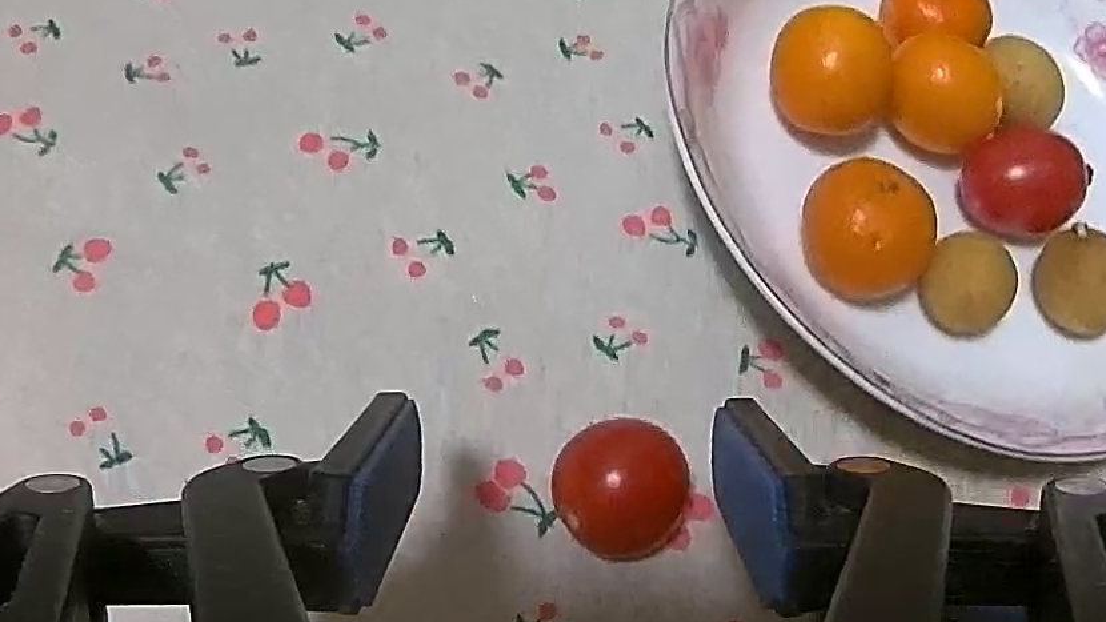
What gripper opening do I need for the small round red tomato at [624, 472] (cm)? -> That'd be about 2.8 cm.
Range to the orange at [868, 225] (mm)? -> Maybe 228 mm.
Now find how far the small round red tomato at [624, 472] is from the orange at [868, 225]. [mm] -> Around 83 mm.
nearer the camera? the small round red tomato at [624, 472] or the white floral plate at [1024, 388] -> The small round red tomato, it seems.
